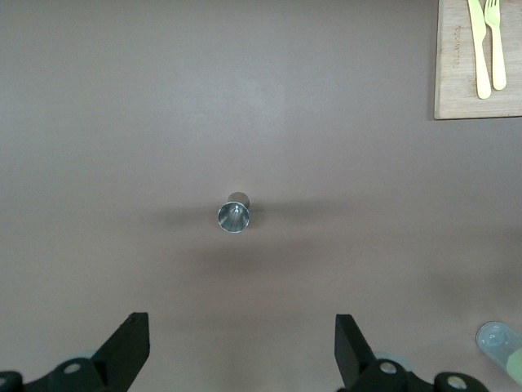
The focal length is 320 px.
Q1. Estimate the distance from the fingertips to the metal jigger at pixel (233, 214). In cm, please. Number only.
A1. 32.4

